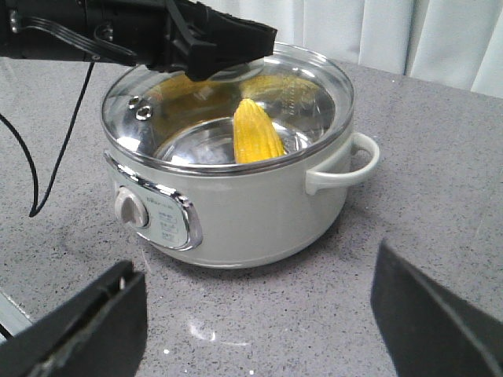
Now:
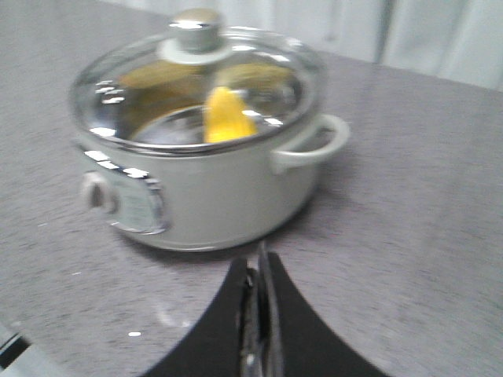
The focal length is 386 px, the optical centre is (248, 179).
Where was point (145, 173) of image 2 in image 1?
[176, 190]
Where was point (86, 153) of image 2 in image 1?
[118, 167]
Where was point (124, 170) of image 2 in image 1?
[156, 186]
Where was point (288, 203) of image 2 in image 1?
[319, 222]
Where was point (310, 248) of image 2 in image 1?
[340, 268]
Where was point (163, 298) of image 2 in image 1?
[191, 316]
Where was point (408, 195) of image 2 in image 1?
[441, 215]
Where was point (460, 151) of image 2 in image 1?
[495, 169]
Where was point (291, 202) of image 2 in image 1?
[322, 221]
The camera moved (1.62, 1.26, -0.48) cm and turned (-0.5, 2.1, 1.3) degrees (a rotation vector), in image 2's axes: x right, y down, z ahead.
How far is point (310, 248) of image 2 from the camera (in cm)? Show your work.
In image 1: (340, 268)
Lens distortion: small
Without the rotation = (340, 268) rotated by (0.5, -2.1, -1.3) degrees = (327, 262)
Shift in x = 327 - 310 = 17 px
Pixels from centre = 327 - 248 = 79 px
Depth = (focal length · move right - pixels from centre · move ahead) / shift = (386 · 1.62 - 79 · (-0.48)) / 17 = (625.32 - (-37.92)) / 17 = 663.24 / 17 = 39.0 cm
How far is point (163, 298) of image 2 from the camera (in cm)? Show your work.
In image 1: (191, 316)
Lens distortion: small
Without the rotation = (191, 316) rotated by (0.5, -2.1, -1.3) degrees = (180, 314)
Shift in x = 180 - 163 = 17 px
Pixels from centre = 180 - 248 = -68 px
Depth = (focal length · move right - pixels from centre · move ahead) / shift = (386 · 1.62 - (-68) · (-0.48)) / 17 = (625.32 - 32.64) / 17 = 592.68 / 17 = 34.9 cm
